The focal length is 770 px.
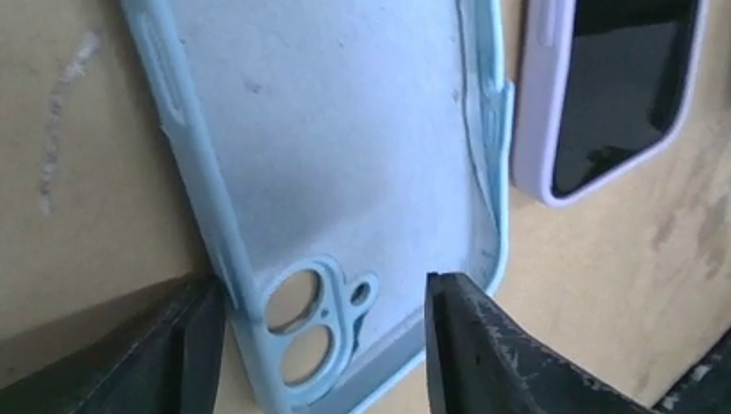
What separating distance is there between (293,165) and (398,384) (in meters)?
0.086

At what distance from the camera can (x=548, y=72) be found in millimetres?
185

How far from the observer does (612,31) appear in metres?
0.196

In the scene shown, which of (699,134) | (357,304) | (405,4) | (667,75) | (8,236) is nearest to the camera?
(8,236)

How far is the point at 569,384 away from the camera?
9.2 cm

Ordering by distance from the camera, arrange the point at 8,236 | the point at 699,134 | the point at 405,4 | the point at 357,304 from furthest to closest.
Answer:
the point at 699,134, the point at 357,304, the point at 405,4, the point at 8,236

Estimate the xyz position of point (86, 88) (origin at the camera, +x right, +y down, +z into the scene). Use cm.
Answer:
(-4.5, -1.9, 12.1)

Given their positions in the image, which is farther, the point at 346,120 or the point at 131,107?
the point at 346,120

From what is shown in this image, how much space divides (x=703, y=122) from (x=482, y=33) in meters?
0.149

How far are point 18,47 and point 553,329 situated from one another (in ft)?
0.659

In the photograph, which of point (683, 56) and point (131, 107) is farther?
point (683, 56)

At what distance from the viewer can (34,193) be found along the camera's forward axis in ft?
0.401

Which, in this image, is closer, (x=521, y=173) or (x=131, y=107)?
(x=131, y=107)

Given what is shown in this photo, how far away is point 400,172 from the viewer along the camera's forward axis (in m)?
0.174

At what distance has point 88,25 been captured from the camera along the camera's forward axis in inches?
4.62

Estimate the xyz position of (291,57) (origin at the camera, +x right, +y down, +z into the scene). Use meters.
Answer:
(-0.014, -0.028, 0.143)

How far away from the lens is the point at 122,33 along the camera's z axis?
122 mm

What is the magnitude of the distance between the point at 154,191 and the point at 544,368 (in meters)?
0.076

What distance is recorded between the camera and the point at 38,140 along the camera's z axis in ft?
0.391

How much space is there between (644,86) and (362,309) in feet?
0.351

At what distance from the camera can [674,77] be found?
230 millimetres

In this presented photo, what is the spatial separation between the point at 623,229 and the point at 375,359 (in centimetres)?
12.1

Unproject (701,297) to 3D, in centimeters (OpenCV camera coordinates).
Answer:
(15.4, 4.1, 35.3)
